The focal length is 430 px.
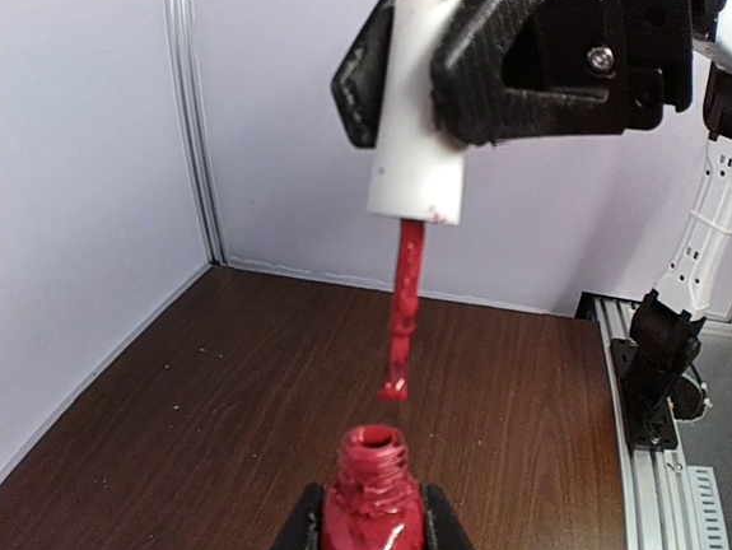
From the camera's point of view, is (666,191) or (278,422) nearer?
(278,422)

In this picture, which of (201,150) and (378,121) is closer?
(378,121)

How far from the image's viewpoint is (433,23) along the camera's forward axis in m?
0.06

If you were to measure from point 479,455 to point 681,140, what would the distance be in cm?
53.2

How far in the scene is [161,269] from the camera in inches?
27.67

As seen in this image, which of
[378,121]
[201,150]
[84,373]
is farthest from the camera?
[201,150]

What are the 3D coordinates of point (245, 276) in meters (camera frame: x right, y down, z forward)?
(-0.222, 0.003, 0.768)

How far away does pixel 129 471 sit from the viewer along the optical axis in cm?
41.0

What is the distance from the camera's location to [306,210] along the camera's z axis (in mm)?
747

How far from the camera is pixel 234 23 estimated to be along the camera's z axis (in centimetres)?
60.8

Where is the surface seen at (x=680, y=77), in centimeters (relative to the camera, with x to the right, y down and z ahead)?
(9.1, -5.8, 9.2)

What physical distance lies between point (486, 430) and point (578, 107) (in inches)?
17.41

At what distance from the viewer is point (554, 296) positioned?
2.281 ft

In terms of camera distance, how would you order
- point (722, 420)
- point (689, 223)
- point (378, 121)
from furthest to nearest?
point (722, 420) → point (689, 223) → point (378, 121)

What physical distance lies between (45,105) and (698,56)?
89.2 centimetres

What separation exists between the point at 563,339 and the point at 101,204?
722 mm

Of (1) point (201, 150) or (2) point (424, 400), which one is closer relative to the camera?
(2) point (424, 400)

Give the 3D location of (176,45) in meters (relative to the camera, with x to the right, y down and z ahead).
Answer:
(-0.333, -0.405, 0.631)

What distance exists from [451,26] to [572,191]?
62.2 cm

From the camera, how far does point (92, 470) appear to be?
40.4cm

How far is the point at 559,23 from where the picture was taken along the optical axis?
0.283ft

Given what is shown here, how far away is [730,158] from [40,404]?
88.0 cm

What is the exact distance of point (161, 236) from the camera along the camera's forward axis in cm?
69.6
